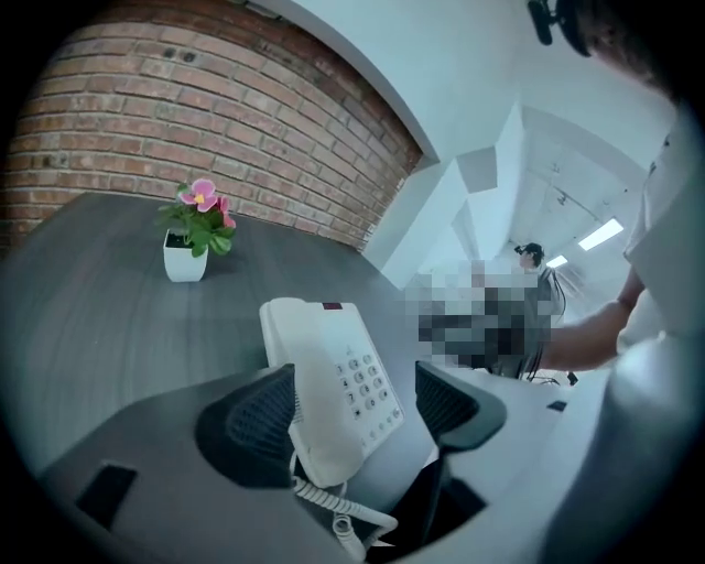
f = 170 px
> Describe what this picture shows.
A wide-angle view shows dark gripper jaws around a white desk object with a keypad and coiled cord, on a grey table with a pink-flowered plant, a brick wall behind and people off to the right.
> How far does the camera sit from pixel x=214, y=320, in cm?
19.5 cm.
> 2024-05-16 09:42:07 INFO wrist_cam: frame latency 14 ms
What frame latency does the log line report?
14 ms
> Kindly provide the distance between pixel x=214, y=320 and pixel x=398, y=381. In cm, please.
33.3 cm.
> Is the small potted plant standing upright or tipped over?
The potted plant is standing upright.
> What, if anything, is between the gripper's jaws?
A white corded desk telephone is between the gripper's jaws.
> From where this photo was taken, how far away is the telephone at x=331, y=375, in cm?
16.8 cm.
